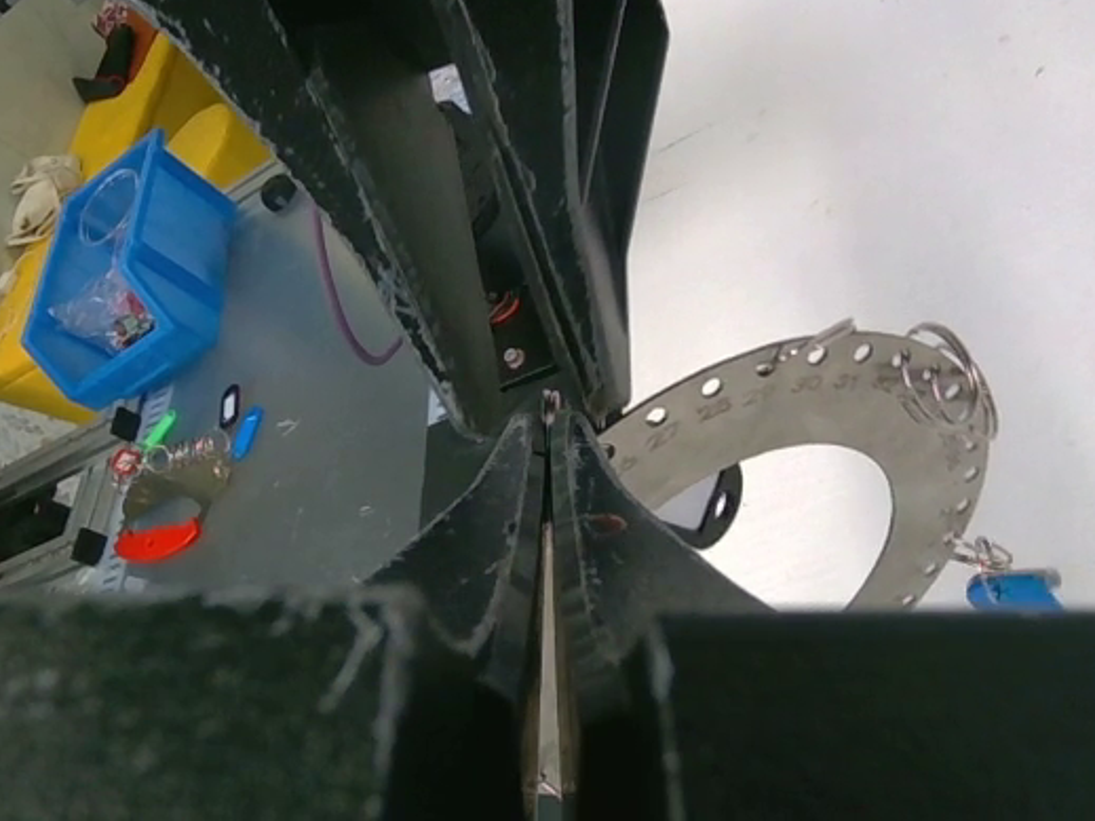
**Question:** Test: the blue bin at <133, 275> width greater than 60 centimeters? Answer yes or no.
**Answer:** no

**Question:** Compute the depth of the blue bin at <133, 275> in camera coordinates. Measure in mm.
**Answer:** 805 millimeters

